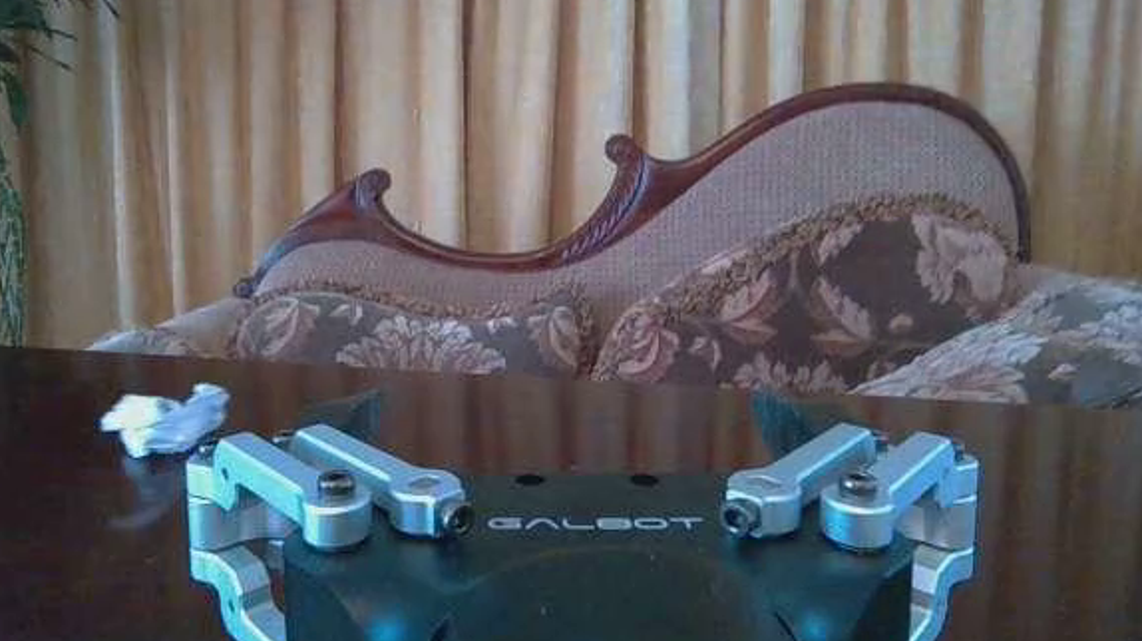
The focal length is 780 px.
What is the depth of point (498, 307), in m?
1.578
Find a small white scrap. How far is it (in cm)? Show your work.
Pixel: (156, 425)
Edge pixels: (162, 400), (170, 453)
Size in pixels = sqrt((170 - 162)**2 + (453 - 400)**2) = 54 px
Actual size ~ 2.7 cm
Distance = focal length * actual size / size in pixels = 780 * 2.7 / 54 = 39.0 cm
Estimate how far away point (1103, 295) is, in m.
1.206
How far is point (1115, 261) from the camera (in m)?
2.029
